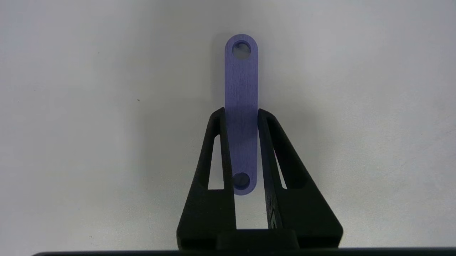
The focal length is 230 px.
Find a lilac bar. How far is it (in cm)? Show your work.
Position in the image: (241, 68)
Opposite edges: (241, 34), (241, 195)
Apparent span = 195 - 34 = 161 px
Real span ≈ 8.5 cm
Depth = focal length × real span / apparent span = 230 × 8.5 / 161 = 12.1 cm
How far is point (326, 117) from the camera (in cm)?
13.1
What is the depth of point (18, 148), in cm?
14.0
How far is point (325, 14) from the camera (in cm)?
12.7
